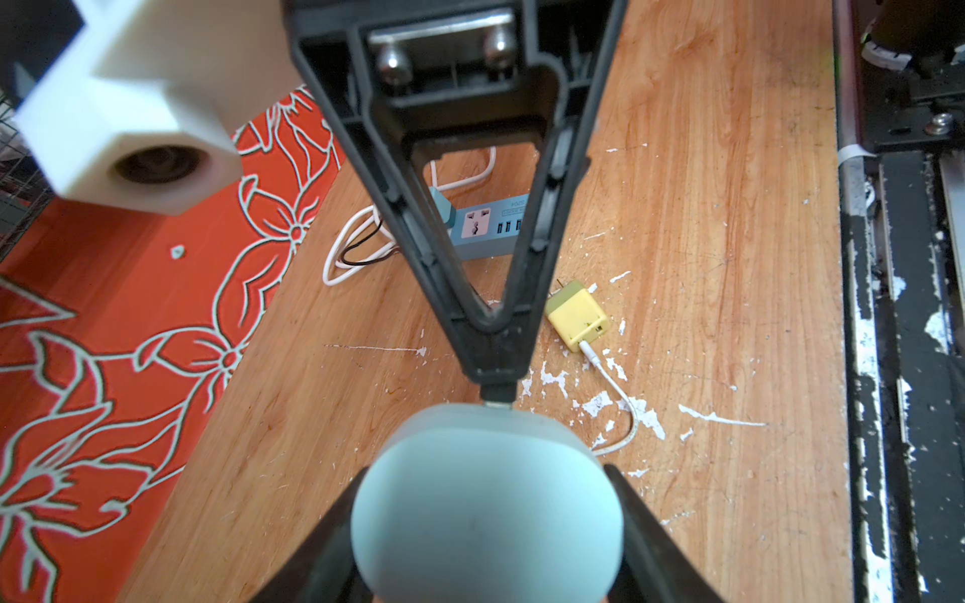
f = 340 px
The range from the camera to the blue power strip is 36.8 cm.
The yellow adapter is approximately 4.0 cm in width.
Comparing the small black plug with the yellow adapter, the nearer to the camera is the small black plug.
